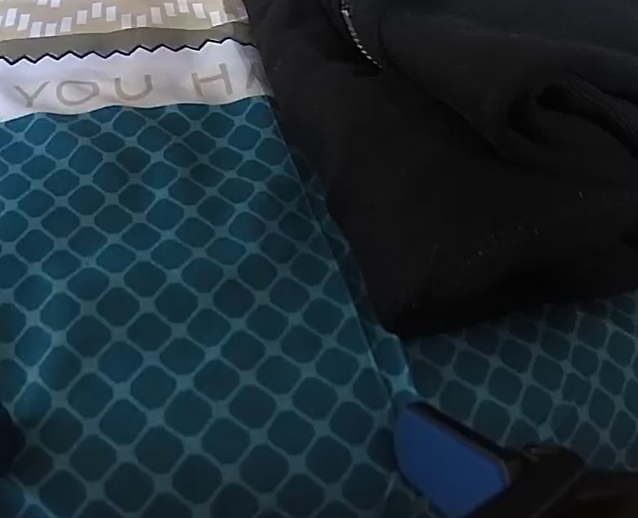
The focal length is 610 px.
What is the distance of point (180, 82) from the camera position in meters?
0.213

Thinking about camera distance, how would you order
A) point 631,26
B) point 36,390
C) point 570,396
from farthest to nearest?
point 631,26
point 570,396
point 36,390

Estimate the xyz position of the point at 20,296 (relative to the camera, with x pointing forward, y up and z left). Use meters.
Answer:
(0.148, -0.010, 0.079)

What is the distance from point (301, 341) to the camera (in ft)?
0.520

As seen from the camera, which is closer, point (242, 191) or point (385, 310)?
point (385, 310)

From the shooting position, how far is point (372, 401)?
0.498ft

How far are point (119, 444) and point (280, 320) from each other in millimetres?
53

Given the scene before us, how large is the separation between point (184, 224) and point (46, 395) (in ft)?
0.212

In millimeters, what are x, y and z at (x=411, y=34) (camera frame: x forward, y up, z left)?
(151, 58, -25)

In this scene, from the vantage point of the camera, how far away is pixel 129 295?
0.156 metres

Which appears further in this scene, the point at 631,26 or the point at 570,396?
the point at 631,26

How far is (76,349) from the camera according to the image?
14.3 centimetres

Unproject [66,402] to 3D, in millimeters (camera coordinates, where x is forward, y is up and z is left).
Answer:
(134, -35, 59)

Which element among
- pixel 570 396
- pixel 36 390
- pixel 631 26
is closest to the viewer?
pixel 36 390

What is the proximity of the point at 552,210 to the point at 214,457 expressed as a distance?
0.100 m

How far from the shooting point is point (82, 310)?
15.0 centimetres

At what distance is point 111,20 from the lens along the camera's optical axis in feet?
0.775

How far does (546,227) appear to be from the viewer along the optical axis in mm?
141

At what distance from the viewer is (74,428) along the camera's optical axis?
0.131 meters

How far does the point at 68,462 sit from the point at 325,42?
14.4 cm

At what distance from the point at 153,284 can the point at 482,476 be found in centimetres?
9.8

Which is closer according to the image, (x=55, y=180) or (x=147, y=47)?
(x=55, y=180)

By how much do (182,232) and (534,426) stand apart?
0.370 ft
